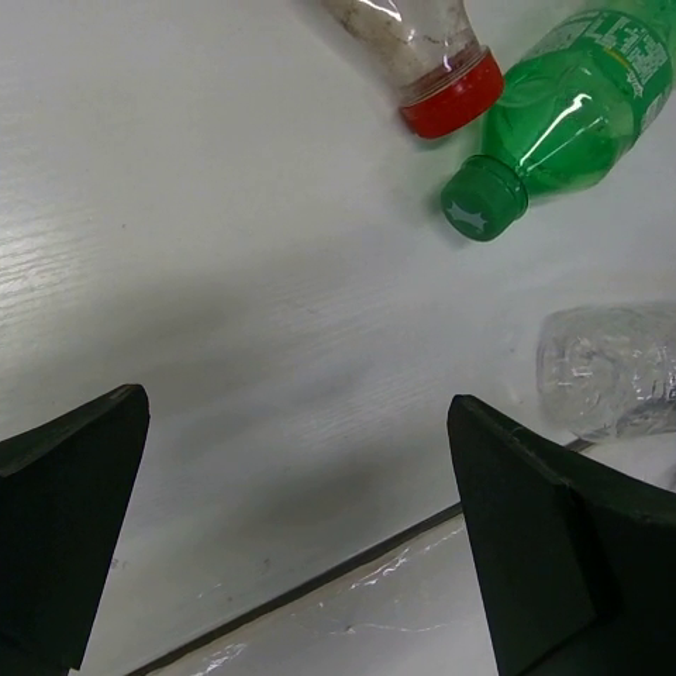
Input: Please find the distance between the colourless plastic bottle seen at (624, 372) and the gripper's fingertips. Use a full sentence.
Output: Measured from the fingertips, the colourless plastic bottle seen at (624, 372) is 23.1 centimeters away.
Input: which way to nudge the arm for the green bottle seen at (587, 90), left or right
Use a full sentence.
Output: From the hand's current position, the green bottle seen at (587, 90) is to the right.
Input: What's the remaining forward stroke to the green bottle seen at (587, 90)? Use a full sentence.
Output: Projected onto the approach axis, the distance from the fingertips to the green bottle seen at (587, 90) comes to 13.3 centimeters.
